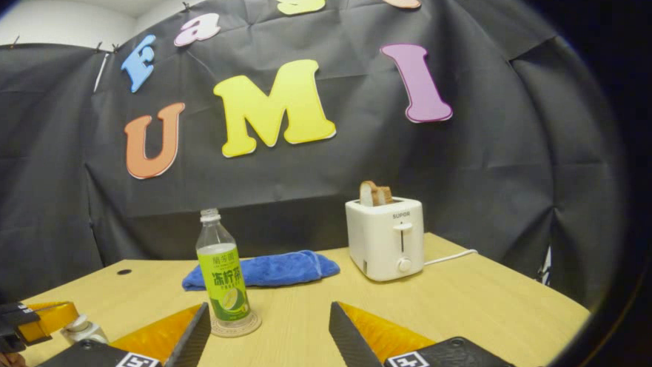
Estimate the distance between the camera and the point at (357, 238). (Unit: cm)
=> 49.7 centimetres.
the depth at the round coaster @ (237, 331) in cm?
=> 26.6 centimetres.
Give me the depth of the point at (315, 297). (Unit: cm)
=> 38.9 centimetres.
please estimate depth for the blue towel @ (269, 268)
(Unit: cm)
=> 50.3 centimetres.
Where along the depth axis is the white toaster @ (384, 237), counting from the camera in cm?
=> 40.6 centimetres.
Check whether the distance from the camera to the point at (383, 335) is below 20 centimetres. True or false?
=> True.
